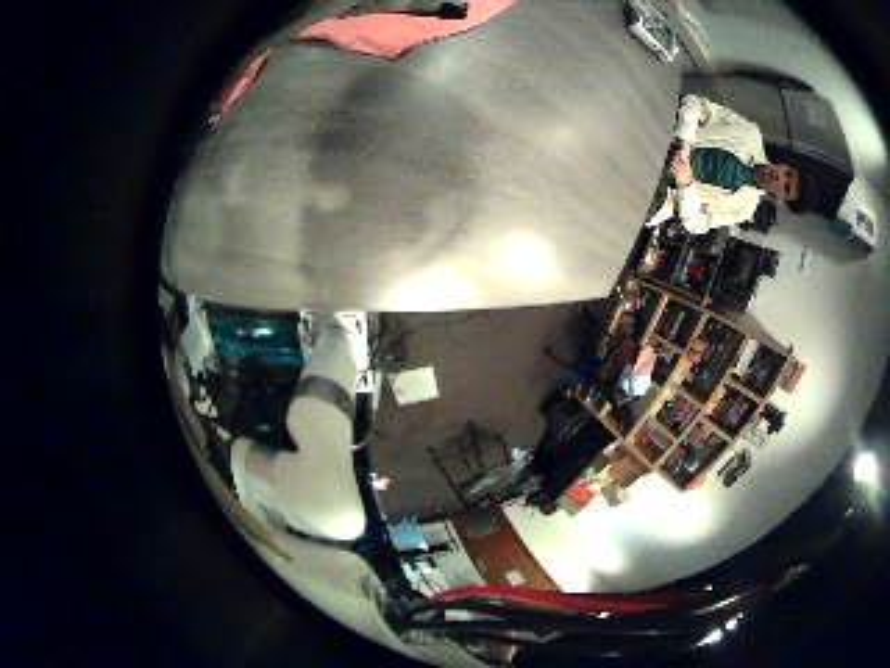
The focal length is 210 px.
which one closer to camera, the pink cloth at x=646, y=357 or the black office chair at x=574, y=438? the pink cloth
